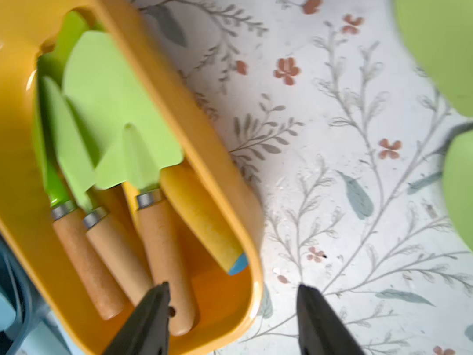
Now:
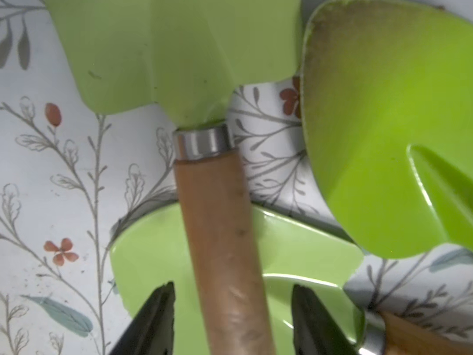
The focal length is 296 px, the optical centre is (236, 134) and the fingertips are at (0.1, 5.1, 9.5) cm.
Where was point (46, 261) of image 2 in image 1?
[373, 152]
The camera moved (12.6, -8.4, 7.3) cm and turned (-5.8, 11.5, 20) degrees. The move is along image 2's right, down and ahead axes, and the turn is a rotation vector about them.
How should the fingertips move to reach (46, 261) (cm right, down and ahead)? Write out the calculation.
In image 1: (373, 152)
Lens distortion: small
Corrected for the turn = (373, 152) rotated by (5.8, -11.5, -20) degrees = (301, 87)
Disparity in x = 301 - 46 = 255 px
Pixels from centre = 301 - 236 = 65 px
Depth = (focal length * move right - pixels from centre * move ahead) / disparity = (296 * 12.6 - 65 * 7.3) / 255 = (3729.6 - 474.5) / 255 = 3255.1 / 255 = 12.8 cm
Right of the camera ≈ -8.2 cm
Down from the camera ≈ 5.1 cm
Offset = (right, down, depth) - fingertips = (-8.2, 5.1, 12.8) - (0.1, 5.1, 9.5) = (-8.3, 0.0, 3.3) cm
Between the fingers? no
